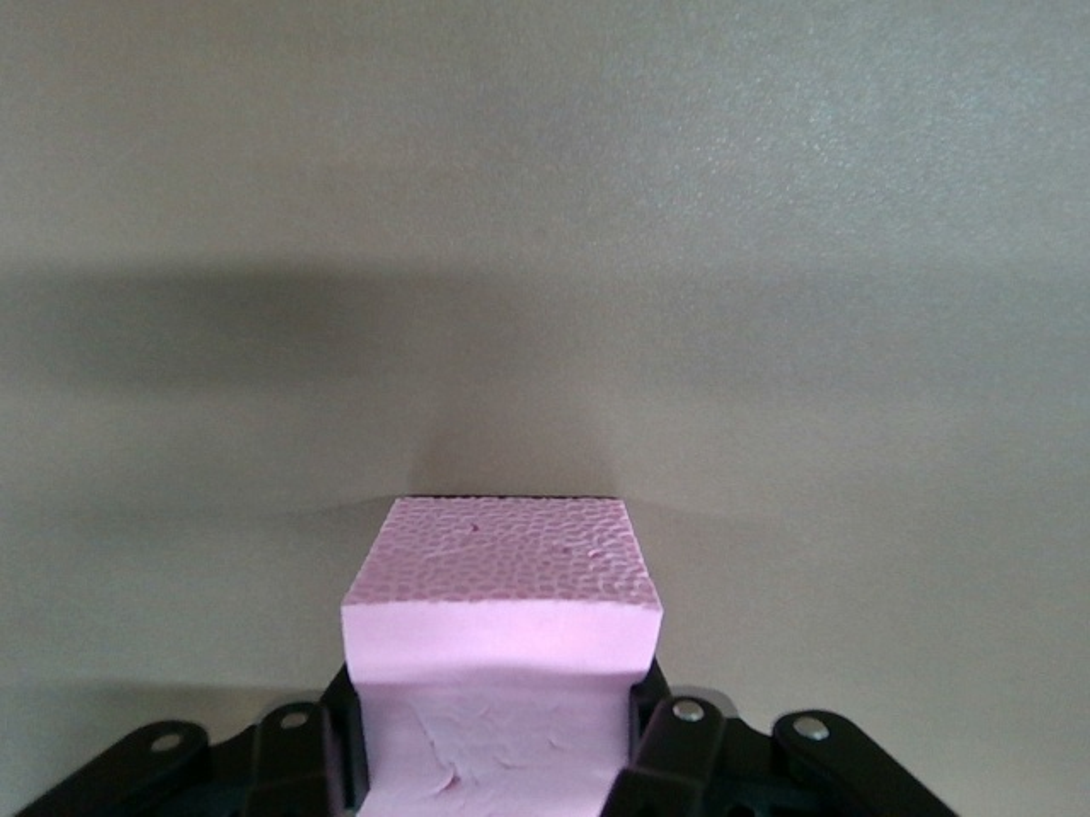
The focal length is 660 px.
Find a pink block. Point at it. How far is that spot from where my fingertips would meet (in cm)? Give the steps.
Where the fingertips would meet: at (505, 651), depth ~ 16.4 cm
Pink block: at (501, 617), depth ~ 12.1 cm
Forward = object depth - fingertip depth = 12.1 - 16.4 = -4.3 cm
Right of the fingertips ~ 0.2 cm
Down from the fingertips ~ -2.2 cm
Distance = sqrt(forward**2 + right**2 + down**2) = sqrt((-4.3)**2 + 0.2**2 + (-2.2)**2) = 4.8 cm
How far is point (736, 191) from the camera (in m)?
0.158
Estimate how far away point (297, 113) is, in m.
0.152
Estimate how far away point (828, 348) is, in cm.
16.8
